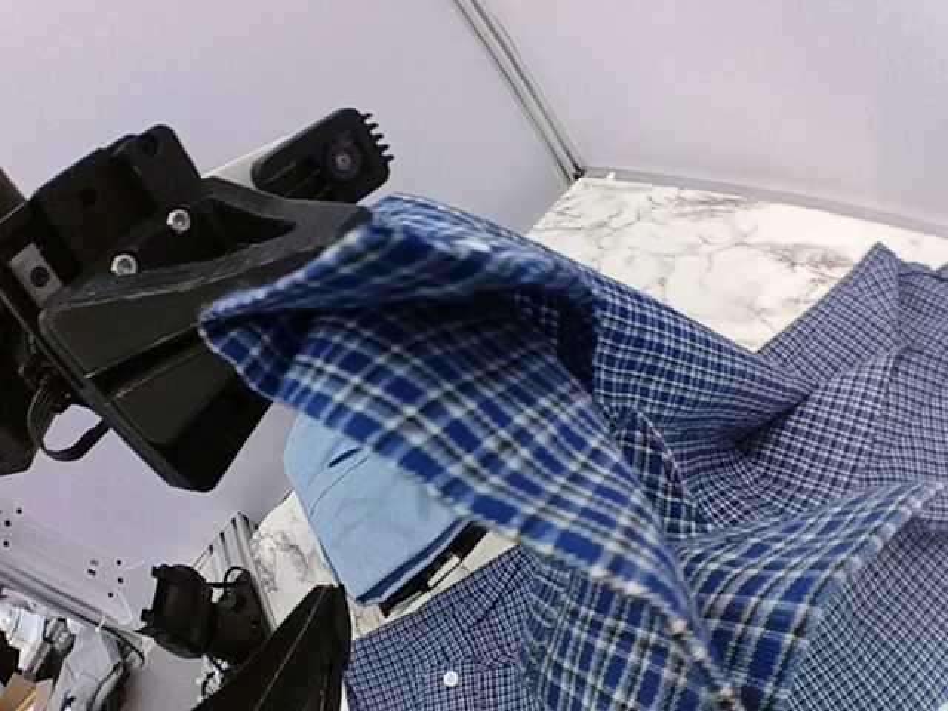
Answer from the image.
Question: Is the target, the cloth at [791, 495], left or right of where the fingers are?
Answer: Right

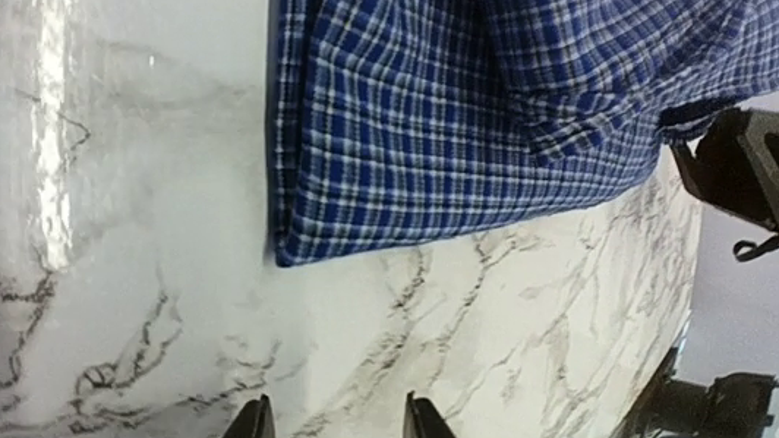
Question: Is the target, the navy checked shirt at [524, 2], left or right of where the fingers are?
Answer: Right

